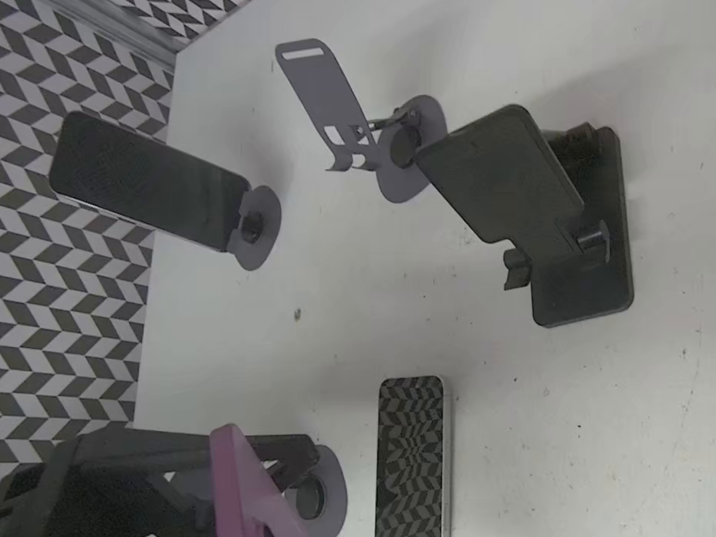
- the spot at pixel column 276, row 406 camera distance: 54.2 centimeters
- the spot at pixel column 124, row 84 camera distance: 91.7 centimeters
- the spot at pixel column 211, row 389 camera distance: 64.4 centimeters
- the spot at pixel column 507, row 333 camera distance: 34.9 centimeters
- the spot at pixel column 329, row 218 camera distance: 54.4 centimeters
